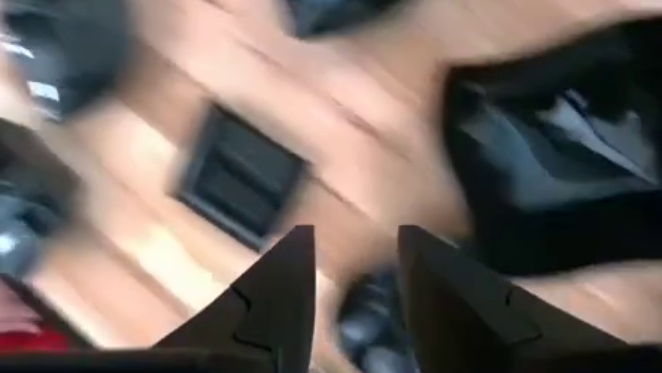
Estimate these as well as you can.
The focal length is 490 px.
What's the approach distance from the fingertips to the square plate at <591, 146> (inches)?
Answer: 2.9 in
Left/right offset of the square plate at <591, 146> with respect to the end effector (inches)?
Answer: 3.6 in right
